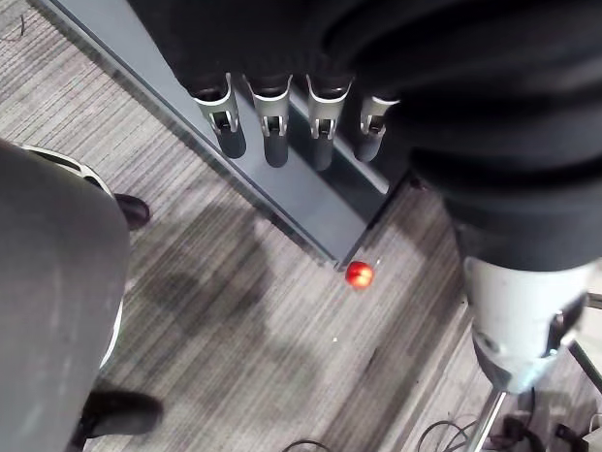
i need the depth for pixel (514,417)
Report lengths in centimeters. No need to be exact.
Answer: ~94 cm.
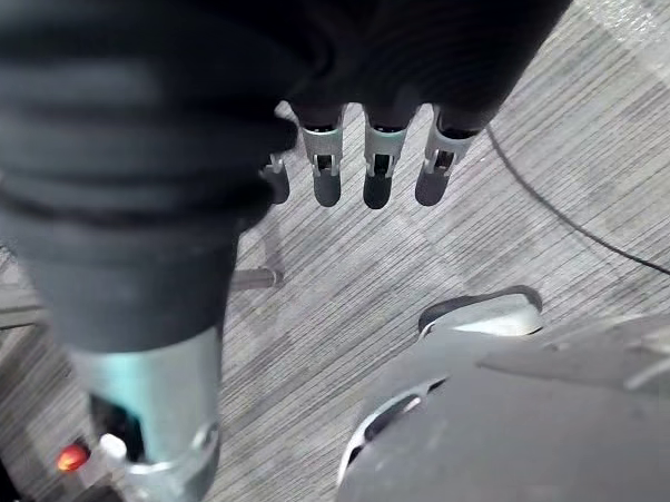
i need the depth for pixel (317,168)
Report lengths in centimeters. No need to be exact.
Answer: ~15 cm.
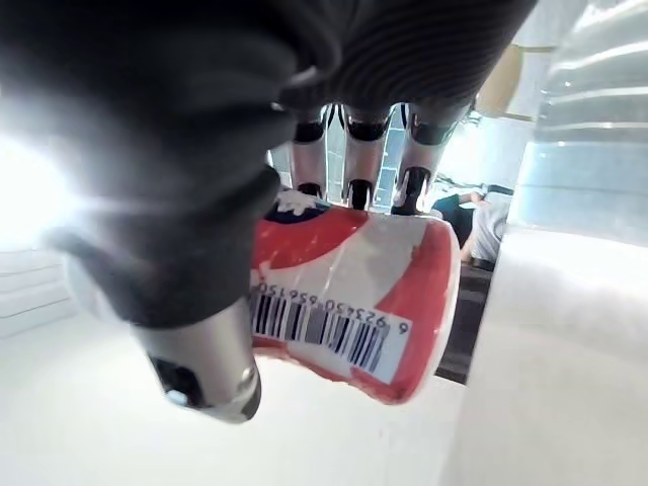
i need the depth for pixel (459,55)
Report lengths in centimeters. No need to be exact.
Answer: ~7 cm.
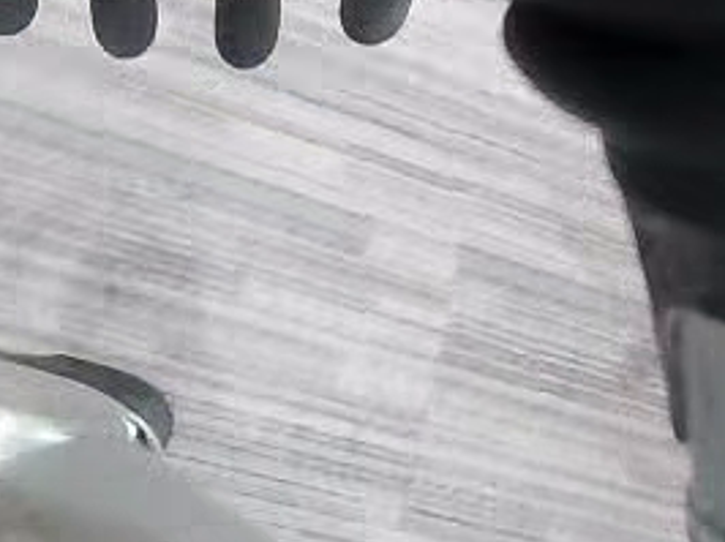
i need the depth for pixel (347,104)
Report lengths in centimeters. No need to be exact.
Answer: ~63 cm.
